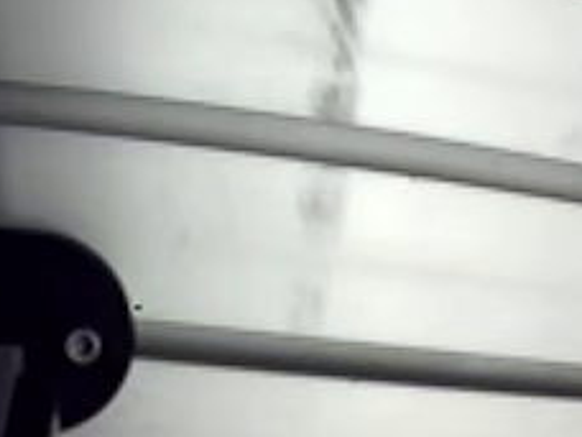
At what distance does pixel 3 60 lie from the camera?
20.3 centimetres

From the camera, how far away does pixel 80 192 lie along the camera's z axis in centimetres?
21.2

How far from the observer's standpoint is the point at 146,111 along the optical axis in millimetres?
217

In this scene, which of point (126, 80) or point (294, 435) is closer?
point (126, 80)

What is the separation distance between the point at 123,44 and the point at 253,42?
28 mm

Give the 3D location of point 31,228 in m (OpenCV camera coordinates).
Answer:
(-0.057, 0.002, 0.211)

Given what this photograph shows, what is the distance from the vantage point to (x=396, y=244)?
0.23 metres

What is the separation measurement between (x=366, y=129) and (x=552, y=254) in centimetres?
5.7

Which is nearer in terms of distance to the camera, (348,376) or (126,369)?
(126,369)

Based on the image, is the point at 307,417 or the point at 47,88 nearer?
the point at 47,88

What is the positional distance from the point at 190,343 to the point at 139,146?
0.158 feet

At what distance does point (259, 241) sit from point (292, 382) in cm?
3.5

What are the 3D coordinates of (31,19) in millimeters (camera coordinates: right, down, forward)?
(-55, -43, 203)

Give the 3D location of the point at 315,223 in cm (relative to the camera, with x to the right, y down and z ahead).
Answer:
(0.5, 0.1, 22.4)

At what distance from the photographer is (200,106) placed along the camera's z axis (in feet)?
0.71

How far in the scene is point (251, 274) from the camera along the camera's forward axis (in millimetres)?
223

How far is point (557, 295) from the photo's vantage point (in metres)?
0.24

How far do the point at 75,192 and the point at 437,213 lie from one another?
0.08m

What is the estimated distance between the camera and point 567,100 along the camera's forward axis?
0.758 ft

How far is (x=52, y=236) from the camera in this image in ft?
0.69

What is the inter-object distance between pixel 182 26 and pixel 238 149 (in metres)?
0.03
